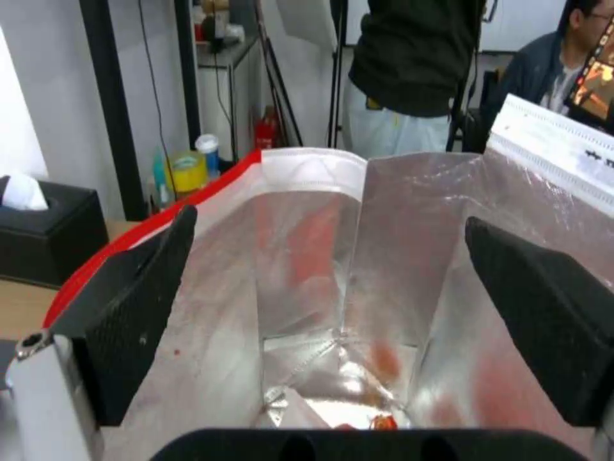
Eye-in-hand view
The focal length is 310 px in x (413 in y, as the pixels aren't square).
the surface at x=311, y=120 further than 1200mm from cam yes
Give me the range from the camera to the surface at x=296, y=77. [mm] About 2586mm from the camera.
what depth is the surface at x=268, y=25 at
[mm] Maybe 2428mm.
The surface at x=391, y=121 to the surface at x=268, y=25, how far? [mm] Close to 1949mm.
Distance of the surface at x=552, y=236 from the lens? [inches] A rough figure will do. Looks like 9in.
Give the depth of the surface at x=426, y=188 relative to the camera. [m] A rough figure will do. Estimated at 0.28m.
